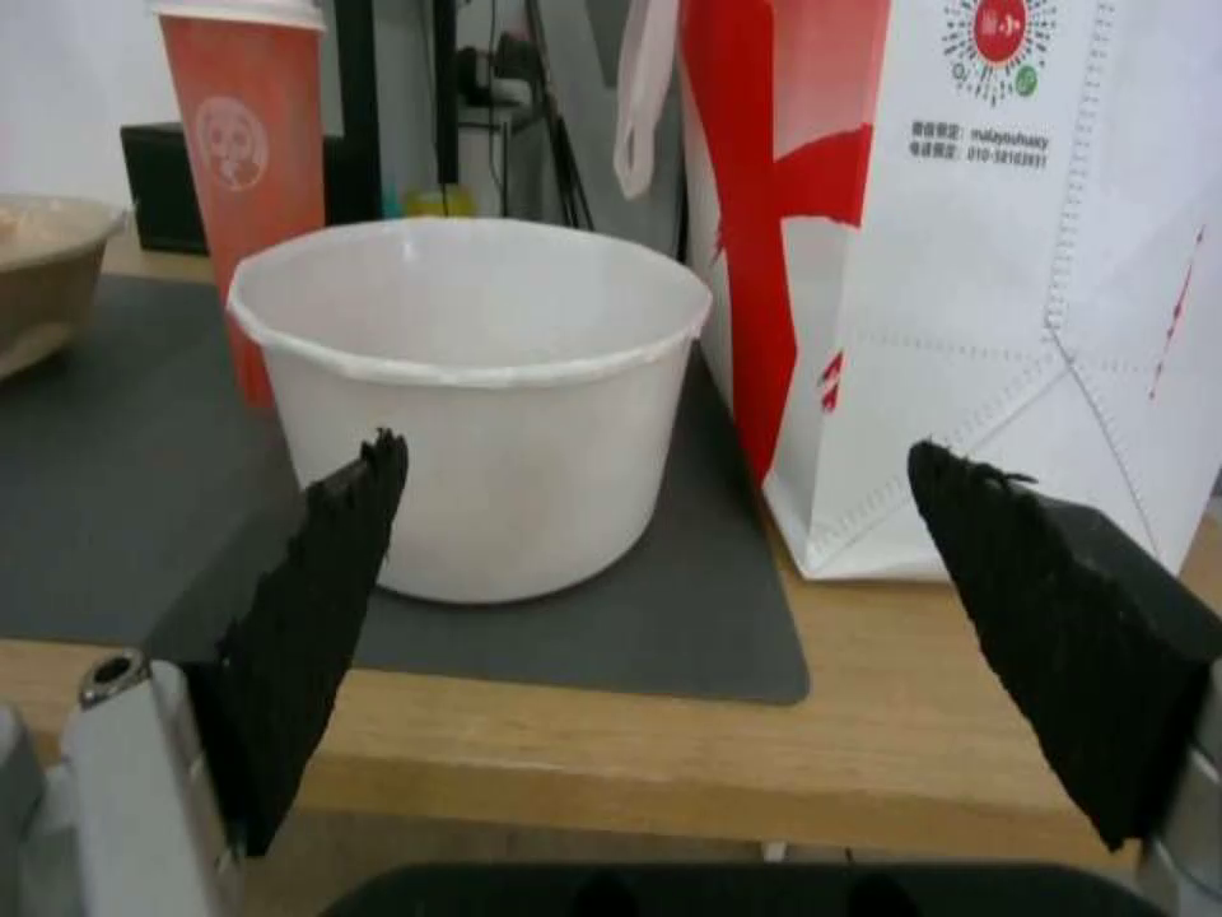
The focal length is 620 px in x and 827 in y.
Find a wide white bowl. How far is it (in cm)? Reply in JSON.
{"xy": [471, 395], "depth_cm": 22.0}
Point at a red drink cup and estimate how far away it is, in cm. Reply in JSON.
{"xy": [248, 166], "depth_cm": 34.6}
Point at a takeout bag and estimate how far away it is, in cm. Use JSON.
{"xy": [968, 256], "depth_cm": 26.0}
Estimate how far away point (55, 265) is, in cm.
39.6
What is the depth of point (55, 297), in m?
0.408
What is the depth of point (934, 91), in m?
0.240
